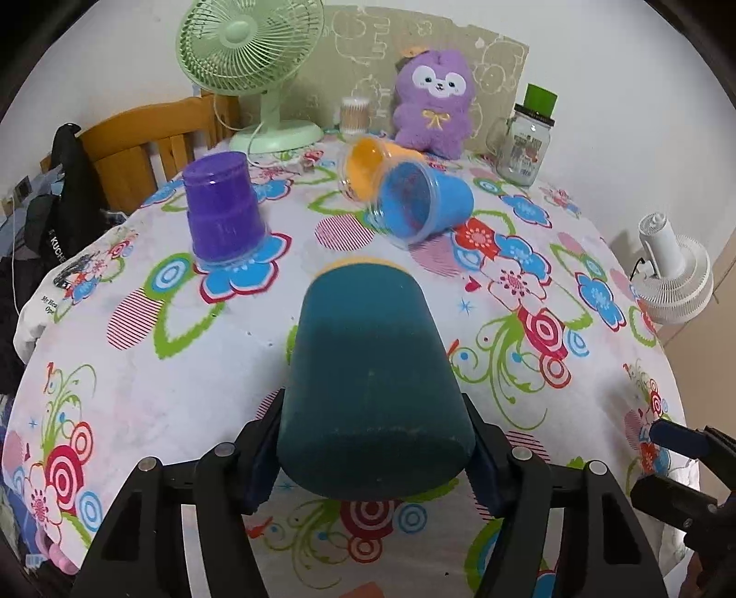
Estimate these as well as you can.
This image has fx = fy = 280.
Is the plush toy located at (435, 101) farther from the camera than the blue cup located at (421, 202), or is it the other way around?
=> plush toy
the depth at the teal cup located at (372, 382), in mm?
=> 80
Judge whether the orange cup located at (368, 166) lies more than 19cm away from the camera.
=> yes
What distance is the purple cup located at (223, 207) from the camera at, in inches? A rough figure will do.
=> 7
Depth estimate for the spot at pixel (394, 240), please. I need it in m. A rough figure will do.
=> 0.25
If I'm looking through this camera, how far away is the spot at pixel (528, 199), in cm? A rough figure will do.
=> 38
